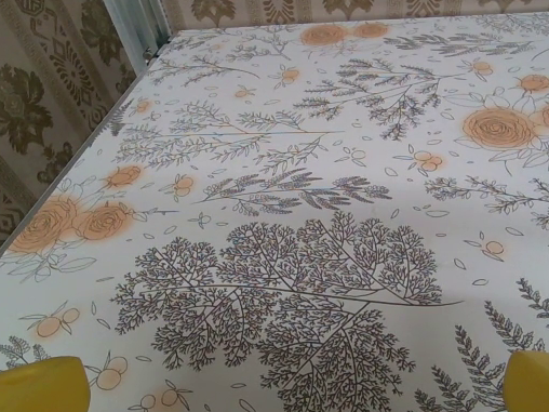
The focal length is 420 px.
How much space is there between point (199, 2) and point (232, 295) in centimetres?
36.4

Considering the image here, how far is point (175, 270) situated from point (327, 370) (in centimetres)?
9.3

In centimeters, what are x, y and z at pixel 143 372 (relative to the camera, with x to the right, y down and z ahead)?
(-5.6, 7.1, 18.0)

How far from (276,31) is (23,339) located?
315 millimetres

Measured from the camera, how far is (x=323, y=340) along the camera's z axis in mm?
176

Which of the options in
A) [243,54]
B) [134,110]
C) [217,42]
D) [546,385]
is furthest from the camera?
[217,42]

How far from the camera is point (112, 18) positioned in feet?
1.433

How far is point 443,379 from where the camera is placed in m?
0.156

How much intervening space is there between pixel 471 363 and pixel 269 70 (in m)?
0.262

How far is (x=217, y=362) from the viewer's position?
0.177 m

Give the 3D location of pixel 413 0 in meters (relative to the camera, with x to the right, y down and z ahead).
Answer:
(0.131, -0.194, 0.397)

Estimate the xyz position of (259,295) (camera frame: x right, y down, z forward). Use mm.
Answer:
(-7, 42, 197)

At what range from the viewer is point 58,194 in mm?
275

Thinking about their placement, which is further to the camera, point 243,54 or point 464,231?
point 243,54

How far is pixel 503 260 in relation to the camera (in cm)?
18.7

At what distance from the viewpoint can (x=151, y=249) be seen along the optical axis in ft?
0.751

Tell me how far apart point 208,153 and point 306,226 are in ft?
0.313

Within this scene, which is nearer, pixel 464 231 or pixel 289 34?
pixel 464 231

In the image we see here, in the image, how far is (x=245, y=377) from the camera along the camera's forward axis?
0.170m

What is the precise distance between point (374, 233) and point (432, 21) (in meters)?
0.240

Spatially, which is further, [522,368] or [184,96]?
[184,96]

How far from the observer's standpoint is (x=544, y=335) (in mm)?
161

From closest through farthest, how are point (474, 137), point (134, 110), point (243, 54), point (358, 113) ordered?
point (474, 137), point (358, 113), point (134, 110), point (243, 54)
